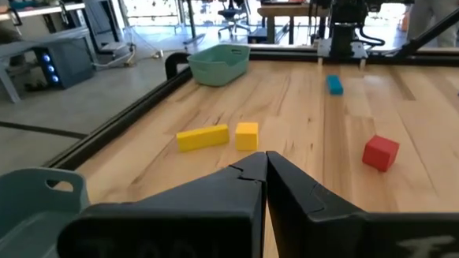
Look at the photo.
### Seen from the wrist camera, if a straight sideways move brings the gripper against the red cube at [381, 150], which side of the red cube at [381, 150], right or left, stays untouched?
right

### A horizontal scan of the image sees the yellow block at [196, 139] before the red cube at [381, 150]. At which edge, right or left, does the scan finish?
right

